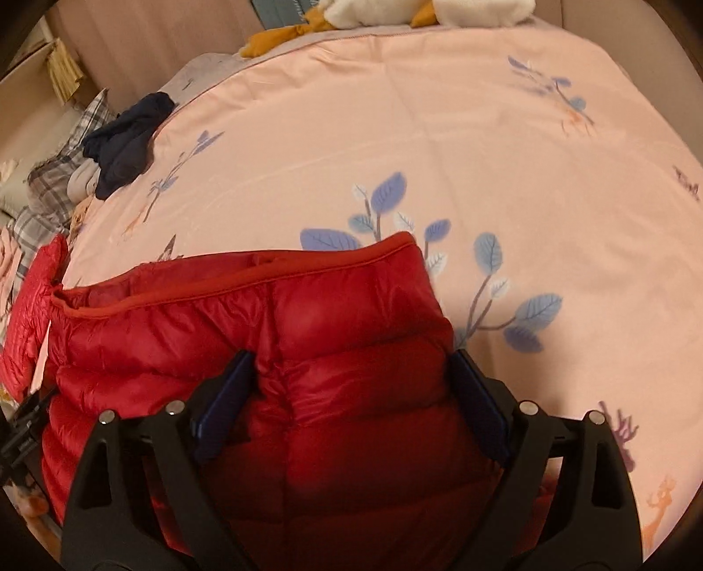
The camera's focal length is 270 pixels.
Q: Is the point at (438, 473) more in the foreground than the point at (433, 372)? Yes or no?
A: yes
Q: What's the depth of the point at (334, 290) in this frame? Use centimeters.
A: roughly 10.9 centimeters
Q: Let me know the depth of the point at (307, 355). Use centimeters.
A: roughly 10.7 centimeters
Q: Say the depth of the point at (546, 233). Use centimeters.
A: roughly 13.4 centimeters
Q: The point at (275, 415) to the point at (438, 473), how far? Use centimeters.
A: roughly 6.9 centimeters
